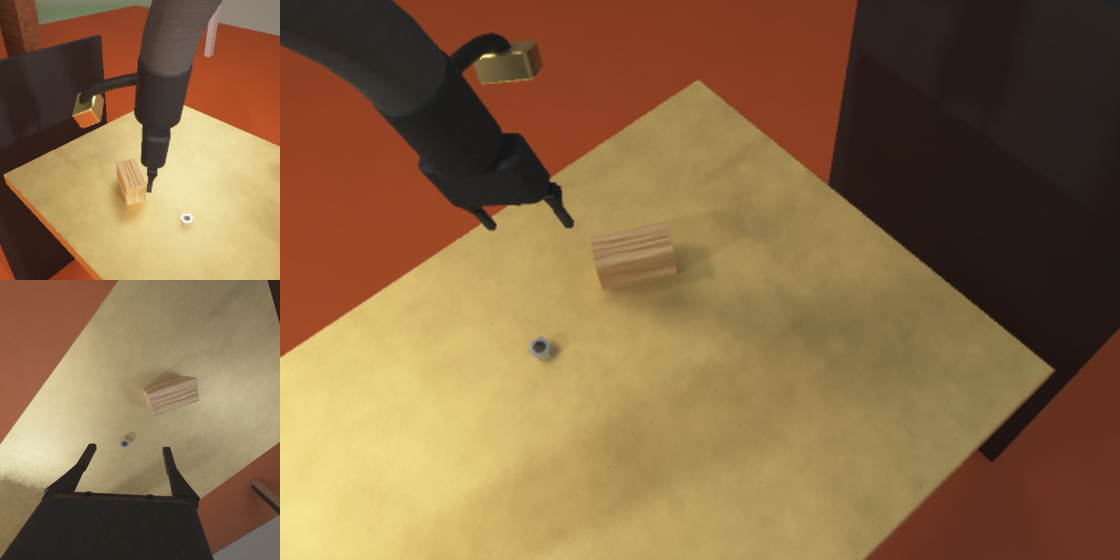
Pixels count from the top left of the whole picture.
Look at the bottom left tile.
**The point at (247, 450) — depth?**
Roughly 32.2 cm.

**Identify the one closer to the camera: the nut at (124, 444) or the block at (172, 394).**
The block.

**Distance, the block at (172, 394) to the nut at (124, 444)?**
Roughly 13.8 cm.

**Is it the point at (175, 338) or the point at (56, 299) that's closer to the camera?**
The point at (175, 338).

